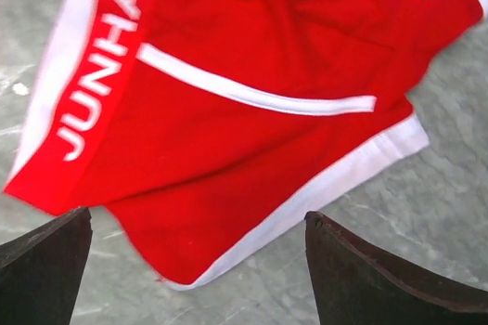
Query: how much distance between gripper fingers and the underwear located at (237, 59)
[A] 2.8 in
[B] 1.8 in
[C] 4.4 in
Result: C
